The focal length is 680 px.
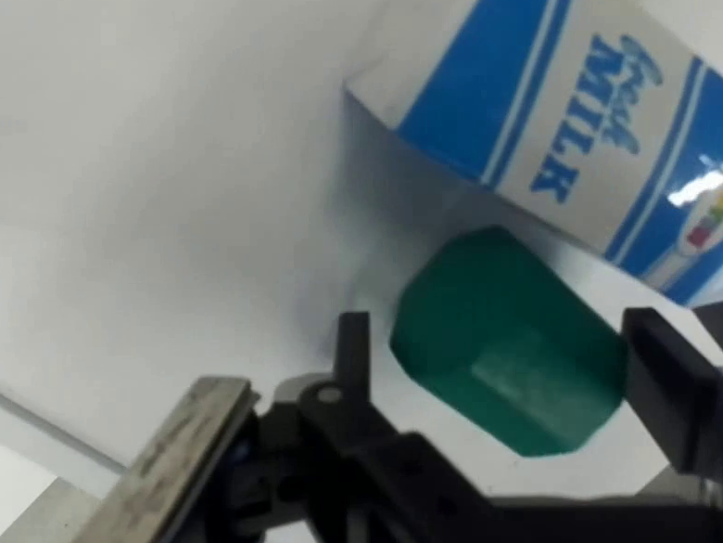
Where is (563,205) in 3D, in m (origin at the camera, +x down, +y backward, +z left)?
(-0.011, -0.112, -0.034)

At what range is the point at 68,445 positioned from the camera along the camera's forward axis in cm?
16.6

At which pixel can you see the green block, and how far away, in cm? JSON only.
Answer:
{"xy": [507, 344], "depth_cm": 14.4}

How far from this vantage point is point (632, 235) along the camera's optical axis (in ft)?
0.38

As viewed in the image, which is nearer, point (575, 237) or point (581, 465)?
point (575, 237)

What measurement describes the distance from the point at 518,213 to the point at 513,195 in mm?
56

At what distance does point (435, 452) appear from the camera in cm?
9.6

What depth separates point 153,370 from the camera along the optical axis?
0.17 metres

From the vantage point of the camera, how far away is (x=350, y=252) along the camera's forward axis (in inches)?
6.41

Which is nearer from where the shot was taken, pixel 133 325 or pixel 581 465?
pixel 133 325

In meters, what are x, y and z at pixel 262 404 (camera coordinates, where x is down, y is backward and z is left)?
(0.034, -0.175, 0.025)

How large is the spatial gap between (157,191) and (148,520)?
78mm

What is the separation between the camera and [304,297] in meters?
0.17

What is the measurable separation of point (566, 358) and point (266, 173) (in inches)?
3.03

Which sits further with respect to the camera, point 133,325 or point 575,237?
point 133,325

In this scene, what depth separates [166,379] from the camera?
0.546 ft

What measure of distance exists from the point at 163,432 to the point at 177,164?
61mm

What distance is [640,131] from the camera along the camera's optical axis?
109mm
